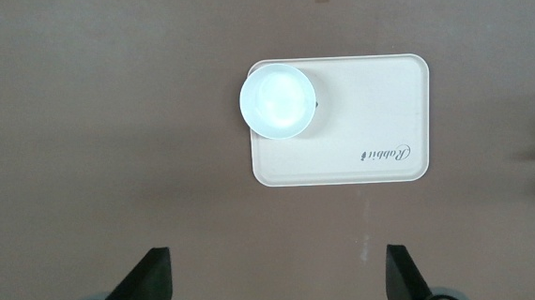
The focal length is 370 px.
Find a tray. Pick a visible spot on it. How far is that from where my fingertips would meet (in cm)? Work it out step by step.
Where the fingertips would meet: pixel (280, 253), depth ≈ 16.4 cm
Tray: pixel (375, 122), depth ≈ 62.6 cm
Ahead = object depth − fingertip depth = 62.6 − 16.4 = 46.2 cm
Right of the fingertips ≈ 13.5 cm
Down from the fingertips ≈ -5.1 cm
Total distance = √(ahead² + right² + down²) = √(46.2² + 13.5² + (-5.1)²) = 48.4 cm
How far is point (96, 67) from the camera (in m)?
0.615
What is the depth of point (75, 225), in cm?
65.3
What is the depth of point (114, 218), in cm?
65.1
